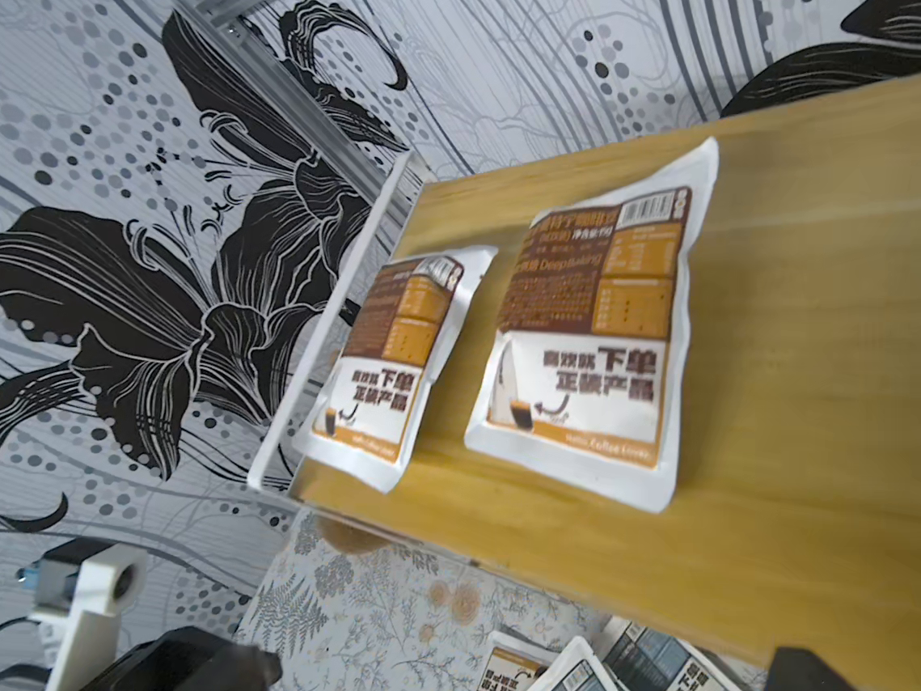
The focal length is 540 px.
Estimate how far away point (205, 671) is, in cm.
8.4
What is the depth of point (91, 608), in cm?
32.0
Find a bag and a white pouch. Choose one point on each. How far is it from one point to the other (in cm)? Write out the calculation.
Bag: at (584, 372), depth: about 19.4 cm
White pouch: at (363, 422), depth: about 24.7 cm
Difference across the image: about 9.6 cm
Depth difference = 24.7 - 19.4 = 5.3 cm
Straight-line distance = sqrt(difference across the image^2 + depth difference^2) = sqrt(9.6^2 + 5.3^2) = 11.0 cm
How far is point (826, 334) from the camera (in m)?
0.17
